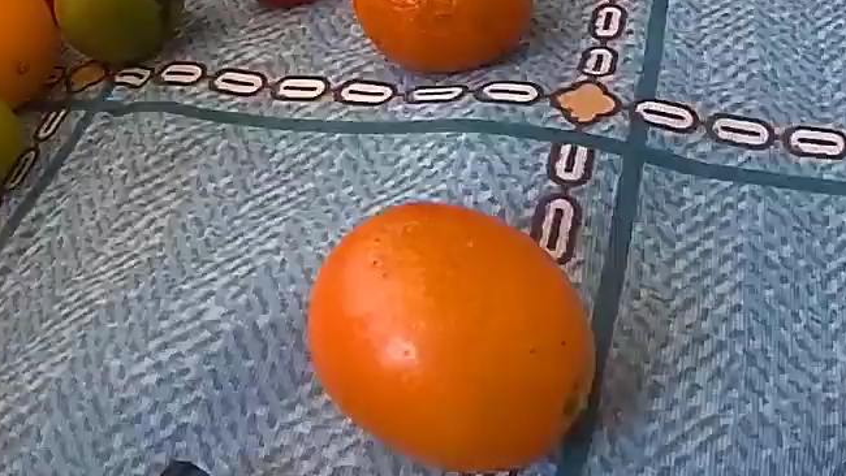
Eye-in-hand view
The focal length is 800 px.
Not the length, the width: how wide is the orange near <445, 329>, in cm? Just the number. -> 4.1
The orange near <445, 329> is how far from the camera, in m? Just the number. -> 0.100
